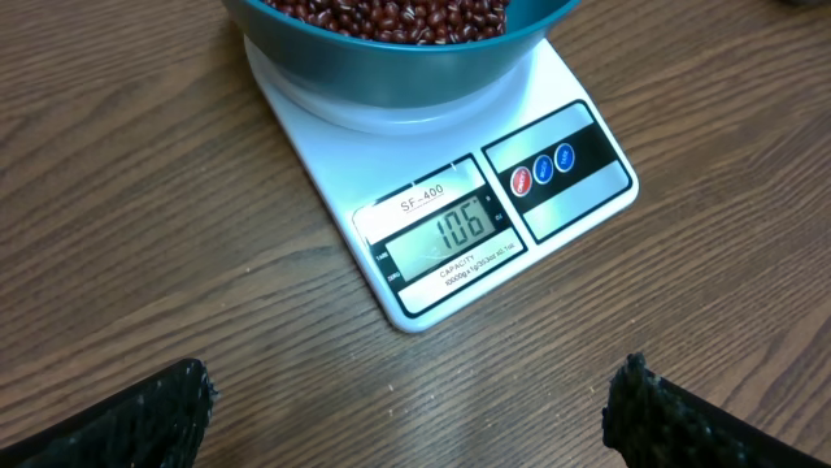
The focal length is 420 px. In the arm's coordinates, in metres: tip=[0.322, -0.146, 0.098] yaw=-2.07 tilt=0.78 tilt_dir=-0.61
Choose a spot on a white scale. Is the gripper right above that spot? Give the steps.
White scale: at (465, 182)
Where the gripper would land: (389, 379)
Gap right in the image: about 0.033 m
Gap up in the image: about 0.092 m
Image right, in the arm's axes = (cos(yaw), sin(yaw)) = (cos(-2.07), sin(-2.07)) = (-0.479, -0.878)
Image up, in the arm's axes = (-sin(yaw), cos(yaw)) = (0.878, -0.479)
Move = gap right * image right + gap up * image up = 0.033 * (-0.479, -0.878) + 0.092 * (0.878, -0.479) = (0.065, -0.073) m
Target = tip + move = (0.322, -0.146) + (0.065, -0.073) = (0.387, -0.219) m
Length of the move = sqrt(0.065^2 + (-0.073)^2) = 0.098 m
Lined up (within 0.02 m)? 0.098 >= 0.02, so no
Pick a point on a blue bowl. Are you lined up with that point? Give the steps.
Blue bowl: at (368, 72)
Where the gripper would land: (389, 379)
Gap right in the image: about -0.015 m
Gap up in the image: about 0.099 m
Image right, in the arm's axes = (cos(yaw), sin(yaw)) = (cos(-2.07), sin(-2.07)) = (-0.479, -0.878)
Image up, in the arm's axes = (-sin(yaw), cos(yaw)) = (0.878, -0.479)
Move = gap right * image right + gap up * image up = -0.015 * (-0.479, -0.878) + 0.099 * (0.878, -0.479) = (0.094, -0.034) m
Target = tip + move = (0.322, -0.146) + (0.094, -0.034) = (0.416, -0.180) m
Length of the move = sqrt(0.094^2 + (-0.034)^2) = 0.100 m
Lined up (within 0.02 m)? 0.100 >= 0.02, so no
